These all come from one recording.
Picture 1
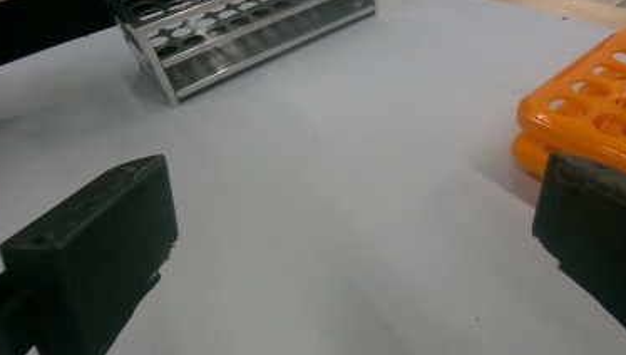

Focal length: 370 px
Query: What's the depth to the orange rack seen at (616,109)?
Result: 17.6 centimeters
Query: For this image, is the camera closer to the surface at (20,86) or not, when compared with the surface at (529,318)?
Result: No
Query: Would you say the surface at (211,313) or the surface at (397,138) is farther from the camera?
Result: The surface at (397,138)
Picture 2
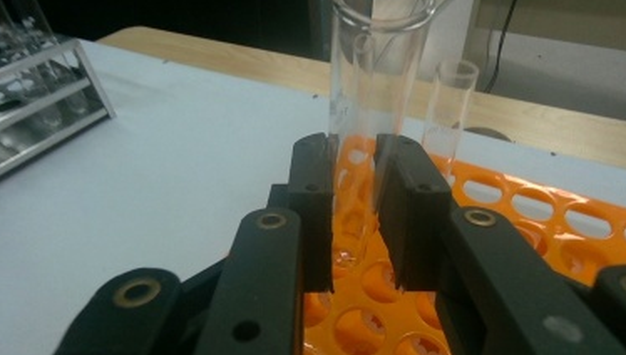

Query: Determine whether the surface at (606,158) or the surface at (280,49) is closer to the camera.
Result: The surface at (606,158)
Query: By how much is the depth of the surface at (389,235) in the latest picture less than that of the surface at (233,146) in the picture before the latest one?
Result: 18.7 centimeters
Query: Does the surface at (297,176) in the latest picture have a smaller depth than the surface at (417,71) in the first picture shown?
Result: Yes
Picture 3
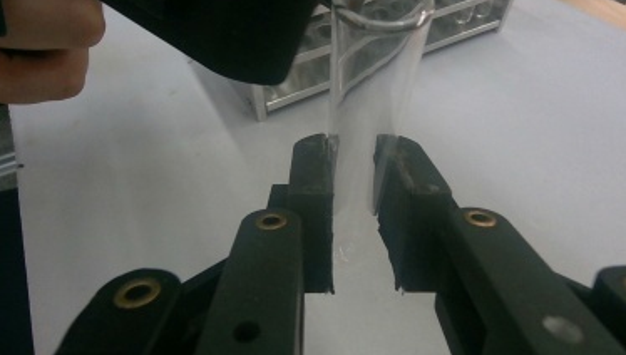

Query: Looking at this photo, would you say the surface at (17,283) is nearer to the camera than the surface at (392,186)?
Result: No
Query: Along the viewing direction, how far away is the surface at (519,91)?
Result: 27.3 centimeters
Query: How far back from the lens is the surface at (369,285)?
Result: 18.2 centimeters
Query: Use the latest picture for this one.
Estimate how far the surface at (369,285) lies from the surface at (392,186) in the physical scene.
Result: 10.9 centimeters
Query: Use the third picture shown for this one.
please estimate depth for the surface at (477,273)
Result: 6.0 centimeters
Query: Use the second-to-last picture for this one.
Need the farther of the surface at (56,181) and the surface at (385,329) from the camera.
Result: The surface at (56,181)
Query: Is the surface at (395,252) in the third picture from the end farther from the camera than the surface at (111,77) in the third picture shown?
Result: No
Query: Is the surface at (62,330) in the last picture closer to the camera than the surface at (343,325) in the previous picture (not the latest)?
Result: No
